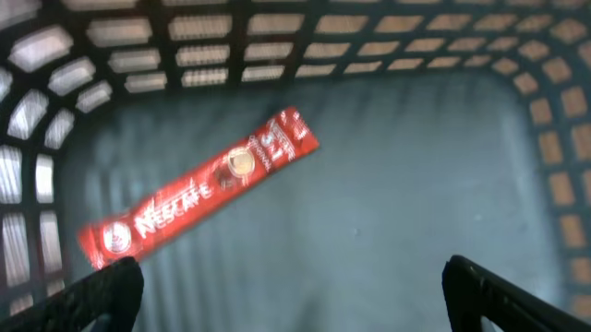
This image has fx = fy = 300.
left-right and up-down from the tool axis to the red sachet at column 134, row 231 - left by 0.093 m, down by 0.038 m
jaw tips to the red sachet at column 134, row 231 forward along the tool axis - 0.068 m
